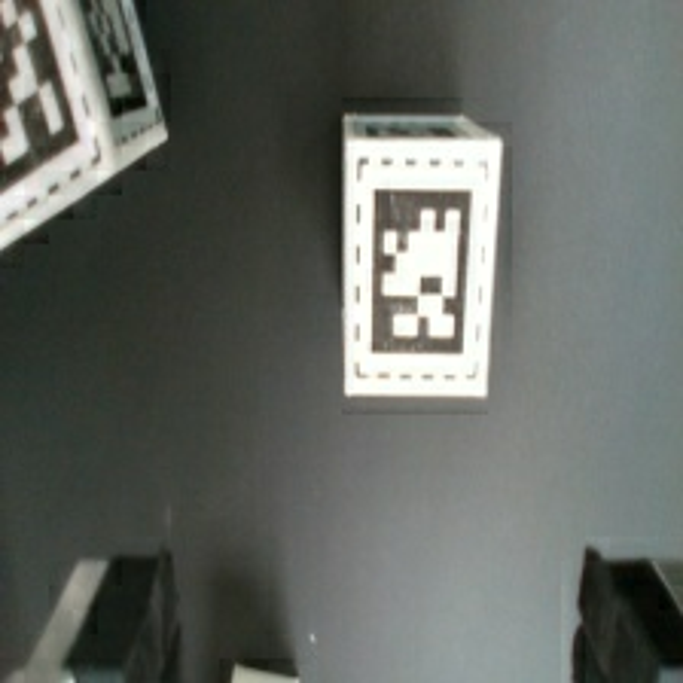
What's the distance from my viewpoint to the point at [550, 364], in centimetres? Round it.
Around 14 centimetres.
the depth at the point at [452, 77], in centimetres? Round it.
Around 12 centimetres.
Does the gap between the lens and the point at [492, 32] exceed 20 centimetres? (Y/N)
N.
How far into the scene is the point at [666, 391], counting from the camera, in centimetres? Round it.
Around 14 centimetres.
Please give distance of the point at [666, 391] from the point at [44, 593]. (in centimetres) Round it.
Around 19 centimetres.
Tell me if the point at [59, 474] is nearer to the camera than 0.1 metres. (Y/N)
N.
